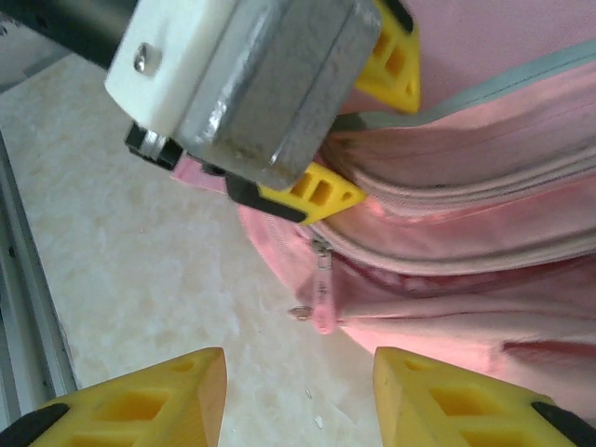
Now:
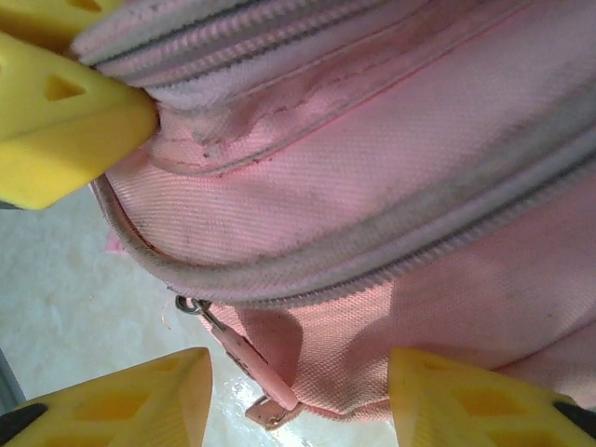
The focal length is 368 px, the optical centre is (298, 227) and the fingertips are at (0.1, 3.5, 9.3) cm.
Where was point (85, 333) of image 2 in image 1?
[127, 257]
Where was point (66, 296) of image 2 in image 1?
[117, 223]
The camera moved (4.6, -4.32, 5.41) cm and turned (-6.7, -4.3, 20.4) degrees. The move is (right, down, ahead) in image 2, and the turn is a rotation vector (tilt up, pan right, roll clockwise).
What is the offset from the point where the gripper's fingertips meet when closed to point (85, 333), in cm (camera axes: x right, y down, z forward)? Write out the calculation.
In image 1: (127, 257)
Lens distortion: small
Corrected for the turn = (127, 257) rotated by (6.7, 4.3, -20.4) degrees = (173, 265)
Shift in x = 173 - 85 = 88 px
Pixels from centre = 173 - 298 = -125 px
Depth = (focal length · move right - pixels from centre · move ahead) / shift = (368 · 4.6 - (-125) · 5.41) / 88 = (1692.8 - (-676.25)) / 88 = 2369.05 / 88 = 26.9 cm
Right of the camera ≈ -15.8 cm
Down from the camera ≈ 7.9 cm
From the fingertips = (right, down, depth) - fingertips = (-15.8, 7.9, 26.9) - (0.1, 3.5, 9.3) = (-15.9, 4.4, 17.6) cm
Between the fingers? no
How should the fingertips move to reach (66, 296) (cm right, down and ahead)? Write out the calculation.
In image 1: (117, 223)
Lens distortion: small
Corrected for the turn = (117, 223) rotated by (6.7, 4.3, -20.4) degrees = (152, 238)
Shift in x = 152 - 66 = 86 px
Pixels from centre = 152 - 298 = -146 px
Depth = (focal length · move right - pixels from centre · move ahead) / shift = (368 · 4.6 - (-146) · 5.41) / 86 = (1692.8 - (-789.86)) / 86 = 2482.66 / 86 = 28.9 cm
Right of the camera ≈ -18.5 cm
Down from the camera ≈ 5.5 cm
From the fingertips = (right, down, depth) - fingertips = (-18.5, 5.5, 28.9) - (0.1, 3.5, 9.3) = (-18.6, 2.0, 19.6) cm
Between the fingers? no
